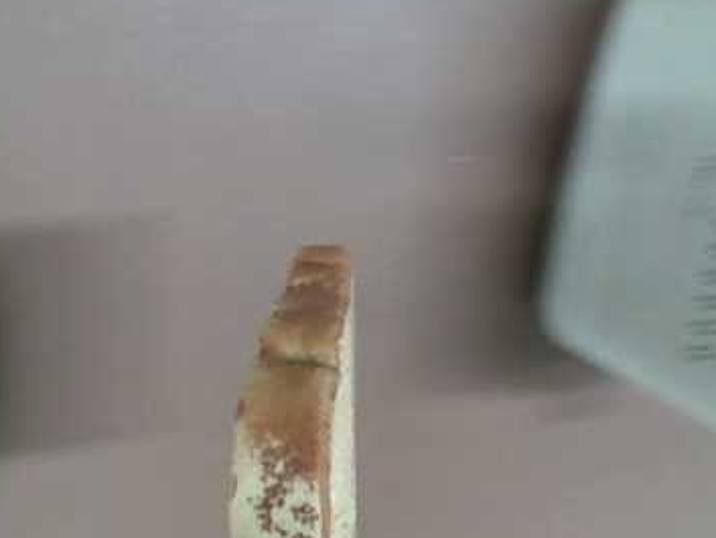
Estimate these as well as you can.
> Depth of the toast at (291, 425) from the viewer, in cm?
14.3 centimetres
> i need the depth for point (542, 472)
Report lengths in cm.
57.5 centimetres
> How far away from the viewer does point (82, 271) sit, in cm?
40.1 centimetres
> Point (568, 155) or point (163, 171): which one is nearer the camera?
Point (163, 171)
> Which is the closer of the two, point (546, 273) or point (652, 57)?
Point (652, 57)
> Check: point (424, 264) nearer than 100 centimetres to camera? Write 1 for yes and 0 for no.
1
